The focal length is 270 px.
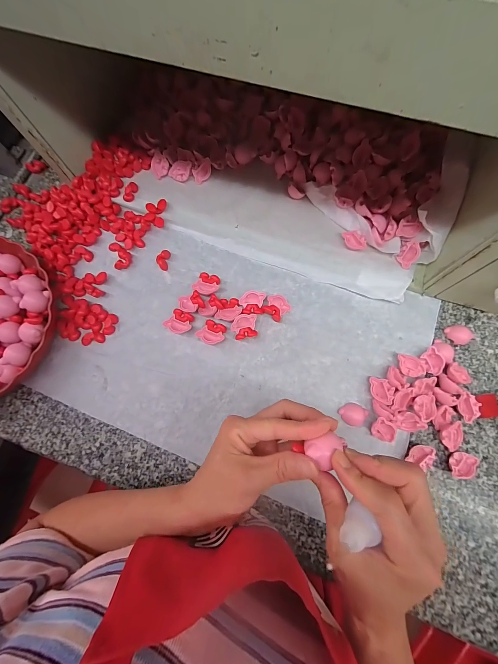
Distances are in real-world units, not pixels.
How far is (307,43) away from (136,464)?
17.21 inches

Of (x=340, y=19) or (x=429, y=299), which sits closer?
(x=340, y=19)

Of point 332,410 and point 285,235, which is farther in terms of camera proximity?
point 285,235

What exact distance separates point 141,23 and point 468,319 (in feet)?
1.580

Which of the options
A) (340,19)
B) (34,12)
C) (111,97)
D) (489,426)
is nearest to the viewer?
(340,19)

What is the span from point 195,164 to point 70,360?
0.350m

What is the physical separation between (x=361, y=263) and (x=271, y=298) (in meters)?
0.143

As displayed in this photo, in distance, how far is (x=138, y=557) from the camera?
0.638ft

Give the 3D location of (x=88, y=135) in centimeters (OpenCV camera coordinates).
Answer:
(-24.7, -30.4, 42.0)

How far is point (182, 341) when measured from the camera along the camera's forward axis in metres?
0.389

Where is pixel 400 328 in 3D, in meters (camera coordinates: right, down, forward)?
(0.215, -0.005, 0.387)

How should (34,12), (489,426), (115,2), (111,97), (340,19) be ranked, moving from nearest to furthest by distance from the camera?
1. (340,19)
2. (115,2)
3. (34,12)
4. (489,426)
5. (111,97)

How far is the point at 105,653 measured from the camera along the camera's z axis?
0.446ft

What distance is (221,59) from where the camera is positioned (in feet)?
0.640

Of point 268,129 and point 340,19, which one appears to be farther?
point 268,129

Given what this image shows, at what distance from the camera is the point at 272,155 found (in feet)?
1.377

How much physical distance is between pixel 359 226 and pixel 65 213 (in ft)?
1.431

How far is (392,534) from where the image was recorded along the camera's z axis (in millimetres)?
166

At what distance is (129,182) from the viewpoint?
439mm

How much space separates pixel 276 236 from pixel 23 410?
43.4 cm

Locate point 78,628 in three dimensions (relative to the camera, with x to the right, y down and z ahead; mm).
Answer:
(-96, 168, 154)

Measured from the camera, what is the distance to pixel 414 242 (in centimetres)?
37.8

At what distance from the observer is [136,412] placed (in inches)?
14.44
